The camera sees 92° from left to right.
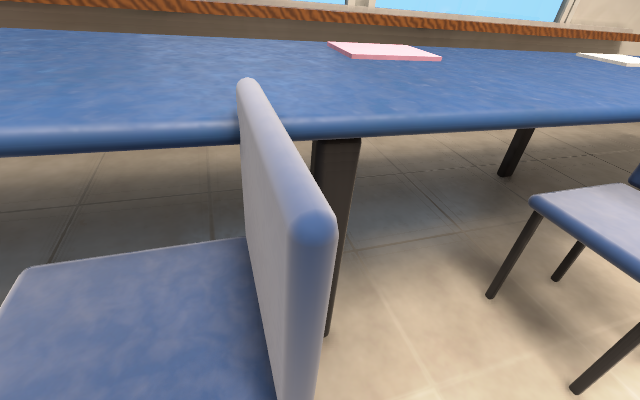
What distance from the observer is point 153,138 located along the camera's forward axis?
1.553ft

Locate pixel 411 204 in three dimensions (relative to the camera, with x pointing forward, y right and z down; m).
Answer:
(1.736, 0.512, 0.025)

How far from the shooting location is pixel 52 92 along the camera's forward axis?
536mm

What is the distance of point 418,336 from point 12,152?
112.8 centimetres

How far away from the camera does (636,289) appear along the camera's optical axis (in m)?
1.334

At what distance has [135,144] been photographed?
1.547 ft

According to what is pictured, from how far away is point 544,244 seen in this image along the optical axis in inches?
60.55

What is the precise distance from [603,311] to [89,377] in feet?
5.416

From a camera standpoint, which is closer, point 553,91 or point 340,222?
point 340,222

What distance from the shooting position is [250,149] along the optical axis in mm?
385

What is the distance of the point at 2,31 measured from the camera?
932 mm

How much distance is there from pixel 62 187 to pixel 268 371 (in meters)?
1.721

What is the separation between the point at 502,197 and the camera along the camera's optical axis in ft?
6.171

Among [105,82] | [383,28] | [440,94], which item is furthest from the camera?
[383,28]

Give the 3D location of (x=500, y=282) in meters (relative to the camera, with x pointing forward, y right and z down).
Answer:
(1.158, 0.674, 0.308)

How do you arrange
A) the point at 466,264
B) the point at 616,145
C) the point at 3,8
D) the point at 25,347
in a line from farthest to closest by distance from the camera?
the point at 616,145 → the point at 3,8 → the point at 466,264 → the point at 25,347

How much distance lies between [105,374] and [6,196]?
64.35 inches

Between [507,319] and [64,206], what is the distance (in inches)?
78.12

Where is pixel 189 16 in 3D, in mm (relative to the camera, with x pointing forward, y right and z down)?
(1881, -792, -1114)

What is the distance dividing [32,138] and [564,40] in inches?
151.02

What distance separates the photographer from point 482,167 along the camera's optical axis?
2202 mm

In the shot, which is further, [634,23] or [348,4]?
[634,23]

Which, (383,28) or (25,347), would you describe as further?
(383,28)
